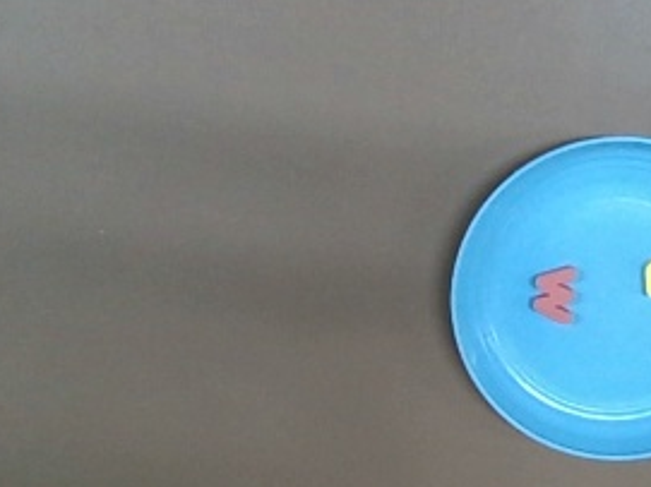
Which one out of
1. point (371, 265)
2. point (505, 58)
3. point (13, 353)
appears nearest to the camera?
point (505, 58)

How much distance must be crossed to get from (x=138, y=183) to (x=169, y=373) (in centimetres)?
12.3

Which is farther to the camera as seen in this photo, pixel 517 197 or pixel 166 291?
pixel 166 291

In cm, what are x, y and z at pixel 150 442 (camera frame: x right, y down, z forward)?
(-11.1, 12.9, 63.6)

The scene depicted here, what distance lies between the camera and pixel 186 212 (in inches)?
23.46

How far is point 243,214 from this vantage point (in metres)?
0.588

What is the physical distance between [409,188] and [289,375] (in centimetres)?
14.4

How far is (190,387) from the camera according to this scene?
621 mm

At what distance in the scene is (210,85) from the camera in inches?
22.66

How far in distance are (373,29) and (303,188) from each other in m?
0.105

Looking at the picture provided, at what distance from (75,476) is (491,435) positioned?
0.276 metres

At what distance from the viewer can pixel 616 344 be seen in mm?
549

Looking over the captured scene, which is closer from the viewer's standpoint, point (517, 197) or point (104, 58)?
point (517, 197)

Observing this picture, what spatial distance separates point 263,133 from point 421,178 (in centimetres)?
10.0

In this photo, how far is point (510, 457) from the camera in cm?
58.5

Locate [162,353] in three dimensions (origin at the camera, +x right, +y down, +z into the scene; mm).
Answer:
(-101, 70, 620)

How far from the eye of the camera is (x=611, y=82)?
523mm

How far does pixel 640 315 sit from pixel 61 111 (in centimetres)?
37.4

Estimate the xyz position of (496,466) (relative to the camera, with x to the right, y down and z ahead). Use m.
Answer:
(0.109, 0.143, 0.589)

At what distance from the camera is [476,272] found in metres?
0.549

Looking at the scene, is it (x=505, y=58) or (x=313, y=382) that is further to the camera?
(x=313, y=382)

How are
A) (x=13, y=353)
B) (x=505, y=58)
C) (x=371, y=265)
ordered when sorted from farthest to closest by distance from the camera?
(x=13, y=353) → (x=371, y=265) → (x=505, y=58)

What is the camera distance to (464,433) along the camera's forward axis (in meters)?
0.588
